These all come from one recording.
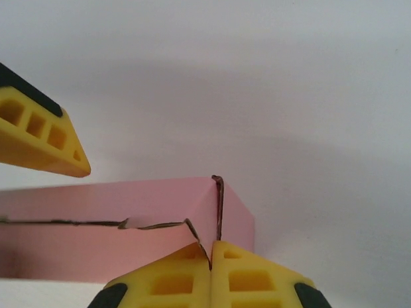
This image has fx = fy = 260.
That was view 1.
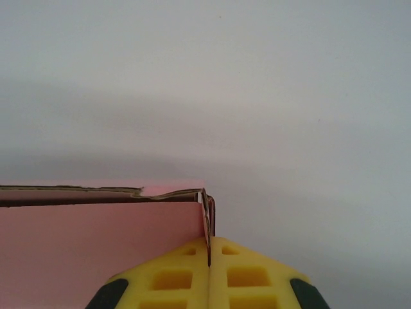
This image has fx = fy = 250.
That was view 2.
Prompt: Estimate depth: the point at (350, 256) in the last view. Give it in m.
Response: roughly 0.181 m

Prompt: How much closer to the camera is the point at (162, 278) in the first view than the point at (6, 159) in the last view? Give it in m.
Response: 0.157 m

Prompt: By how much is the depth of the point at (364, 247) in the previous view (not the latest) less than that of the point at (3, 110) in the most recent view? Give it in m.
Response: 0.102 m

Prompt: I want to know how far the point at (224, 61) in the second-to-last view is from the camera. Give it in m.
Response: roughly 0.242 m

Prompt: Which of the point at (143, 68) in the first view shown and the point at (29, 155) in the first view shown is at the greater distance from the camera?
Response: the point at (143, 68) in the first view shown

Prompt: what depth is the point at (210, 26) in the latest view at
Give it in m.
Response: roughly 0.324 m

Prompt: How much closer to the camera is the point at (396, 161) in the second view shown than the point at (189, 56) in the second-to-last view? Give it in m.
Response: 0.040 m

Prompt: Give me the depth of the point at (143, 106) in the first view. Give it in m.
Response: roughly 0.258 m

